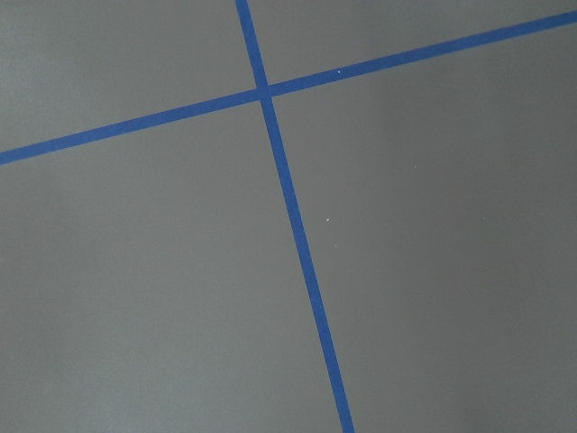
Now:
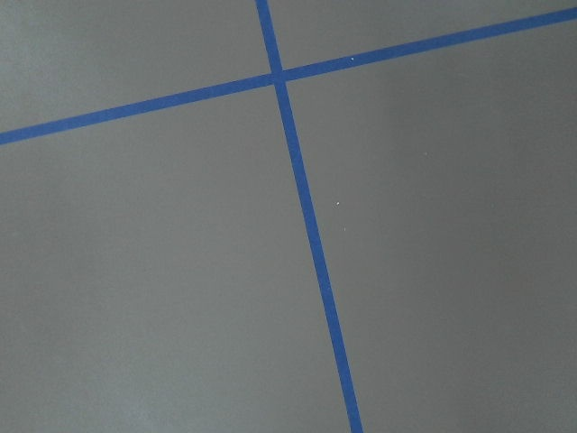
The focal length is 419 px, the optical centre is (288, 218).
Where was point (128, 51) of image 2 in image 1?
[110, 70]
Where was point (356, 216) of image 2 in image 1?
[347, 230]
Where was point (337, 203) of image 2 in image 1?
[327, 218]
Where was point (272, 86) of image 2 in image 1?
[258, 101]
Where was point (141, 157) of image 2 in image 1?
[126, 177]
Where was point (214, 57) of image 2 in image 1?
[197, 73]
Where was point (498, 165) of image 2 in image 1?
[489, 175]
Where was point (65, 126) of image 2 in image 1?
[48, 148]
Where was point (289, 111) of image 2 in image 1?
[276, 126]
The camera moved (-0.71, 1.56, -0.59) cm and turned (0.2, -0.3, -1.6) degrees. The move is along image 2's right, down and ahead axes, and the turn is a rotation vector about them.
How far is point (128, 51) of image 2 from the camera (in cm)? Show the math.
Match in image 1: (110, 70)
Lens distortion: small
Without the rotation = (110, 70) rotated by (-0.2, 0.3, 1.6) degrees = (117, 67)
Shift in y = 67 - 51 = 16 px
Pixels from centre = 67 - 218 = -151 px
Depth = (focal length * move down - pixels from centre * move ahead) / shift = (419 * 1.56 - (-151) * (-0.59)) / 16 = (653.64 - 89.09) / 16 = 564.55 / 16 = 35.3 cm
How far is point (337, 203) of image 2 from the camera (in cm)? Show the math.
Match in image 1: (327, 218)
Lens distortion: small
Without the rotation = (327, 218) rotated by (-0.2, 0.3, 1.6) degrees = (329, 221)
Shift in y = 221 - 203 = 18 px
Pixels from centre = 221 - 218 = 3 px
Depth = (focal length * move down - pixels from centre * move ahead) / shift = (419 * 1.56 - 3 * (-0.59)) / 18 = (653.64 - (-1.77)) / 18 = 655.41 / 18 = 36.4 cm
